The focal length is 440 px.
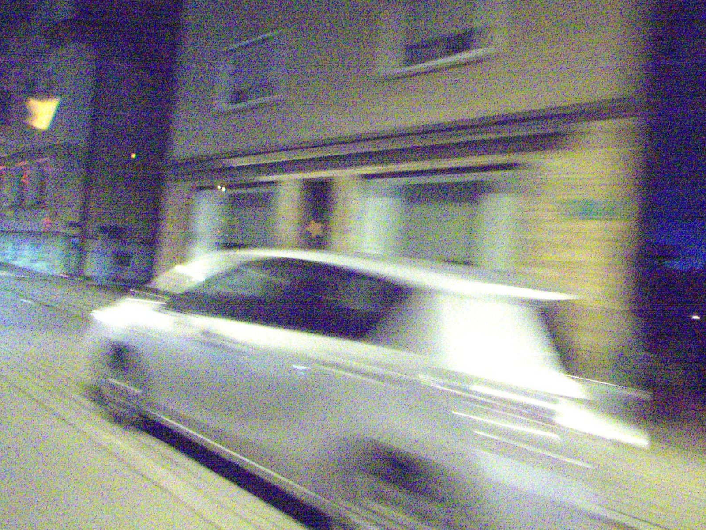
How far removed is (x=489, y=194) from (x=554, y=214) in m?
1.28

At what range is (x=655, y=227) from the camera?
43.7ft

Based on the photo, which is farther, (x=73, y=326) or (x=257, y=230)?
(x=257, y=230)

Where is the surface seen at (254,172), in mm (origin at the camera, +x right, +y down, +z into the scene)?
(-1945, -1779, 8837)

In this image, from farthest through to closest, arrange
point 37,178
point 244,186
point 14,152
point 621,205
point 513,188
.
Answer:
point 14,152 → point 37,178 → point 244,186 → point 513,188 → point 621,205

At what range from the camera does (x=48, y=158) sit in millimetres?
14894

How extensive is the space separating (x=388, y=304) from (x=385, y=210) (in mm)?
5333

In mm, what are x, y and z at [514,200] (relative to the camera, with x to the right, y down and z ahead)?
(2315, -884, 6126)

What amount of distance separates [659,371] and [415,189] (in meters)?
7.46

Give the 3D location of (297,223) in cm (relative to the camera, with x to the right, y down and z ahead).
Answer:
(-103, -74, 820)

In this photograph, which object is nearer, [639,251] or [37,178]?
[639,251]

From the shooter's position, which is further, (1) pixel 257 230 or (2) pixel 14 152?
(2) pixel 14 152

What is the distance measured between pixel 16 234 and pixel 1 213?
1955 mm

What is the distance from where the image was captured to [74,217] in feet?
47.3

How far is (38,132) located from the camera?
15675 mm

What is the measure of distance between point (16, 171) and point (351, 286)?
1887 cm

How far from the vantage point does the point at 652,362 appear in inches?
388

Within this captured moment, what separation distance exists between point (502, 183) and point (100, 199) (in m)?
13.8

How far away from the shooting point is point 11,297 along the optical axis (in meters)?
9.60

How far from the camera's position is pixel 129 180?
15742mm

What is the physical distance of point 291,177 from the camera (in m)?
8.21

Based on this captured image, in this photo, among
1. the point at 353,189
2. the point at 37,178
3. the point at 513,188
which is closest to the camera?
the point at 513,188

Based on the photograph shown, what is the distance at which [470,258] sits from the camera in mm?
6581
